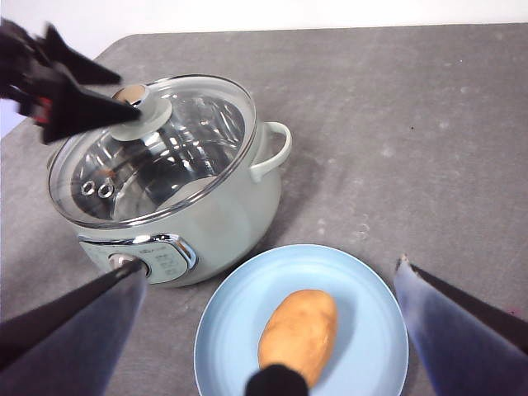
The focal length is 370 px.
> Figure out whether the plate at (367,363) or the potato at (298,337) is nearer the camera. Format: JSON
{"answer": "plate"}
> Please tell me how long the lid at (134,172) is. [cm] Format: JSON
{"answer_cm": 22.9}
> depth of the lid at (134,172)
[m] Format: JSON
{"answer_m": 0.474}
